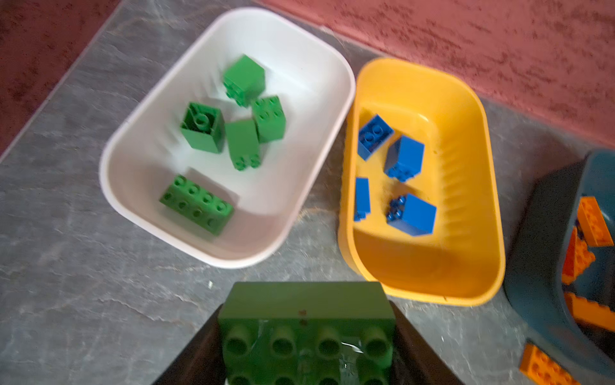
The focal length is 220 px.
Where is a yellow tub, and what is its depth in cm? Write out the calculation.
Location: (445, 266)
Edges: (417, 300), (434, 70)
Size in the image = √((434 − 417)² + (300 − 70)²) = 231 px
True size ≈ 24.7 cm
Distance = focal length × true size / size in the image = 220 × 24.7 / 231 = 23.5 cm
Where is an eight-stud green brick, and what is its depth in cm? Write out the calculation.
Location: (186, 198)
Edges: (168, 186), (227, 222)
Size in the image = √((227 − 168)² + (222 − 186)²) = 69 px
True size ≈ 6.7 cm
Distance = focal length × true size / size in the image = 220 × 6.7 / 69 = 21.4 cm
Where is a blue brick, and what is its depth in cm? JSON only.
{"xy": [411, 215], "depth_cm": 24.1}
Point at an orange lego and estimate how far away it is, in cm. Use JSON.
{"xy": [541, 369], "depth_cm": 24.6}
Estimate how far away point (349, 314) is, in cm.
7.5
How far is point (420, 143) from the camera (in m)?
0.269
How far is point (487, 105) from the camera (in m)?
0.357
